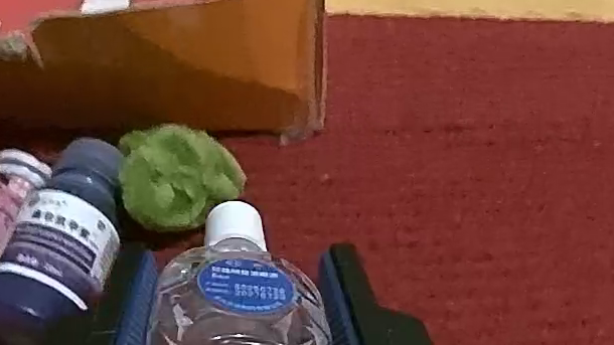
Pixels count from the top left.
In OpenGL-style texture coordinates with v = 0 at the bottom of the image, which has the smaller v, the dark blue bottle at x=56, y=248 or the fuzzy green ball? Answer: The dark blue bottle
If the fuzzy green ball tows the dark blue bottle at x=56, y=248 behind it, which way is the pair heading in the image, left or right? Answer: Right
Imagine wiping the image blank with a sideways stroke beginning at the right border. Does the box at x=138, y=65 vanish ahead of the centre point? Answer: No
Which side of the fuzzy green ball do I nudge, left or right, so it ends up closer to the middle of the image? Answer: Left
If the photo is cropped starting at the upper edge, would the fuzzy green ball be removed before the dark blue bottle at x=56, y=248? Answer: Yes
